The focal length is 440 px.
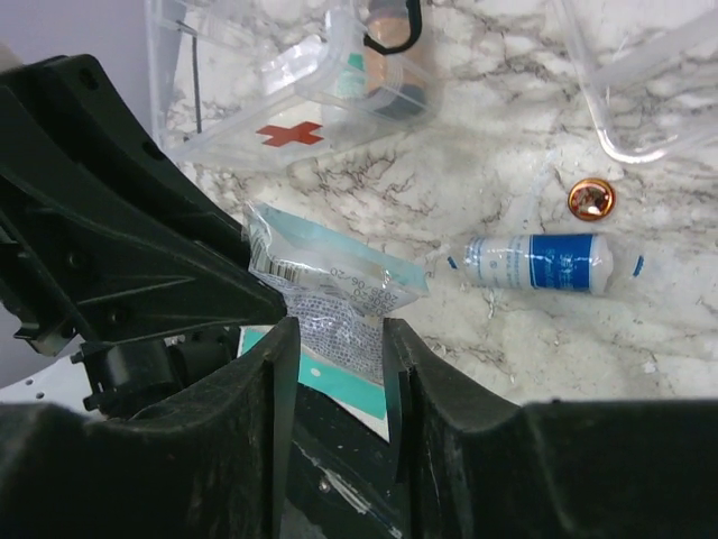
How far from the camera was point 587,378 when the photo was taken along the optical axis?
27.3 cm

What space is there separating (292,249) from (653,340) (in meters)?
0.220

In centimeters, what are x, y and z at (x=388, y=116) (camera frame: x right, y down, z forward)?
(2.0, -11.4, 32.4)

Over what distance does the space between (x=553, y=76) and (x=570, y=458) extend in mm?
307

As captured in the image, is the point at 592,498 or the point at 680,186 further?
the point at 680,186

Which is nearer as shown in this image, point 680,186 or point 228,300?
point 228,300

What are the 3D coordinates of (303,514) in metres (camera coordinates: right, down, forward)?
(-0.057, 0.241, 0.434)

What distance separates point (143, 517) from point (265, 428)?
4.4cm

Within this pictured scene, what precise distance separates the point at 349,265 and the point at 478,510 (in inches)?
4.28

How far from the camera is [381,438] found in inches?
14.77

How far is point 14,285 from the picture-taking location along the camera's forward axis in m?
0.163

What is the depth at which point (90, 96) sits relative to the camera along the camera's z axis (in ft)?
0.524

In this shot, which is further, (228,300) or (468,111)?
(468,111)

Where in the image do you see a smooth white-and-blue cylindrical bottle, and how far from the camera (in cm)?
(539, 262), 26.0 cm

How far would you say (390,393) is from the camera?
0.379ft

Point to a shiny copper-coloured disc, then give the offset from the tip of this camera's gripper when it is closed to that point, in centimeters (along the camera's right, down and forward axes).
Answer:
(590, 197), offset (14.5, -6.3, 11.5)

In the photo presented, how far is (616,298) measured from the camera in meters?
0.262

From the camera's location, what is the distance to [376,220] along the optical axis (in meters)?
0.376

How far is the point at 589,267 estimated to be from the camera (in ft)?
0.799

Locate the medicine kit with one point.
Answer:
[294, 112]
